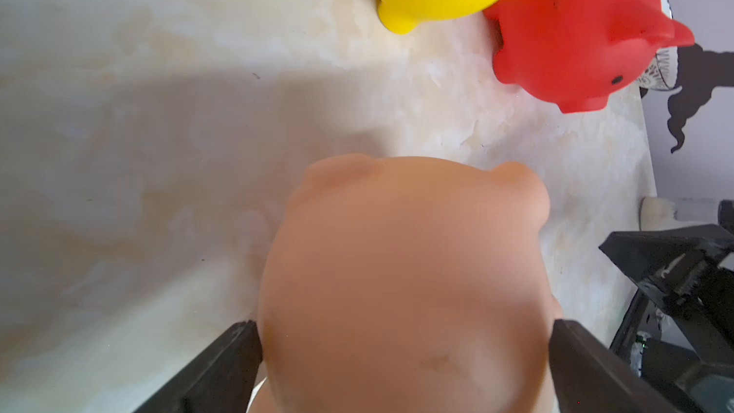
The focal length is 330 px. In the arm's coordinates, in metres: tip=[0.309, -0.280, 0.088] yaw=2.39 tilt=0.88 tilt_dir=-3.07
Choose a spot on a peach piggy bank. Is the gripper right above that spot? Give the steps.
Peach piggy bank: at (415, 341)
Where the gripper would land: (400, 342)
Offset right in the image ~ -0.009 m, ignoring height (the point only appears right of the landing spot because of the viewpoint)
Offset up in the image ~ 0.007 m
Image right, in the arm's axes = (cos(yaw), sin(yaw)) = (cos(2.39), sin(2.39)) = (-0.731, 0.683)
Image up, in the arm's axes = (-sin(yaw), cos(yaw)) = (-0.683, -0.731)
Move = offset right * image right + offset up * image up = -0.009 * (-0.731, 0.683) + 0.007 * (-0.683, -0.731) = (0.002, -0.011) m
Goal = tip + move = (0.309, -0.280) + (0.002, -0.011) = (0.311, -0.291) m
Length of the move = sqrt(0.002**2 + (-0.011)**2) = 0.011 m
Lined up (within 0.02 m)? 0.011 < 0.02, so yes
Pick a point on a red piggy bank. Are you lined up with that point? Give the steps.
Red piggy bank: at (587, 28)
Where the gripper would land: (400, 342)
Offset right in the image ~ 0.145 m
Offset up in the image ~ 0.137 m
Image right, in the arm's axes = (cos(yaw), sin(yaw)) = (cos(2.39), sin(2.39)) = (-0.731, 0.683)
Image up, in the arm's axes = (-sin(yaw), cos(yaw)) = (-0.683, -0.731)
Move = offset right * image right + offset up * image up = 0.145 * (-0.731, 0.683) + 0.137 * (-0.683, -0.731) = (-0.200, -0.001) m
Goal = tip + move = (0.309, -0.280) + (-0.200, -0.001) = (0.109, -0.281) m
Length of the move = sqrt((-0.200)**2 + (-0.001)**2) = 0.200 m
Lined up (within 0.02 m)? 0.200 >= 0.02, so no
